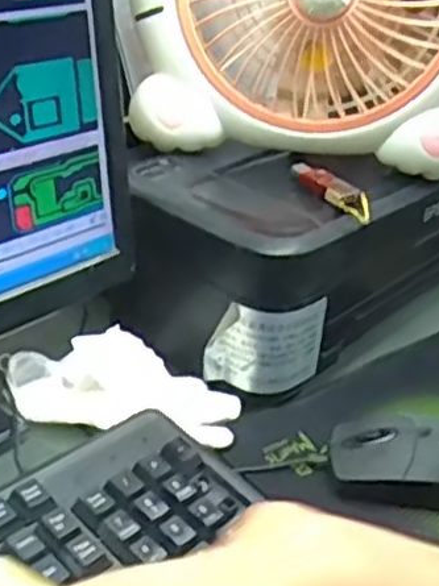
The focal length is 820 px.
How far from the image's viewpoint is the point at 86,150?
20.14 inches

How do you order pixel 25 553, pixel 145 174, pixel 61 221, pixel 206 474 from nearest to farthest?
1. pixel 25 553
2. pixel 206 474
3. pixel 61 221
4. pixel 145 174

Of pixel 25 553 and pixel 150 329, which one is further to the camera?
pixel 150 329

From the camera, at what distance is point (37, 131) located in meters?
0.479

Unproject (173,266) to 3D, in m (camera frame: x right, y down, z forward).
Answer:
(-0.031, -0.018, 0.548)

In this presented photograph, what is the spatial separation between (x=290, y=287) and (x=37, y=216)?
16.1 centimetres

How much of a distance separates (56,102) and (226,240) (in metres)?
0.133

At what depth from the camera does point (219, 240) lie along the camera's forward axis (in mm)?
510

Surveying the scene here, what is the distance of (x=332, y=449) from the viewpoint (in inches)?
19.75

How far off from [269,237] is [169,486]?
165mm

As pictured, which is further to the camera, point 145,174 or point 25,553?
point 145,174

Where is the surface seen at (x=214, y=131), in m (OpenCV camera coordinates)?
(-0.004, -0.119, 0.594)

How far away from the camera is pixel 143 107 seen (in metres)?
0.589

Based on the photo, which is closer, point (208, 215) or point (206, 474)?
point (206, 474)

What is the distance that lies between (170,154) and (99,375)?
179 millimetres

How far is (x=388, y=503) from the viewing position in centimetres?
48.7

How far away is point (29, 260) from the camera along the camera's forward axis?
1.632 feet

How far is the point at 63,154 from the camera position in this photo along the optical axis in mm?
498

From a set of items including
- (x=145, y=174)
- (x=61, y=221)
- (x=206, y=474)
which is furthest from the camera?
(x=145, y=174)

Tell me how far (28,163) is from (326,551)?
0.382m

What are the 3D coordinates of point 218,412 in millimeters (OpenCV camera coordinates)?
(-1, 76, 530)

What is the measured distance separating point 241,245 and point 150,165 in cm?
11.9

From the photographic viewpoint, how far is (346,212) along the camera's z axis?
0.527m
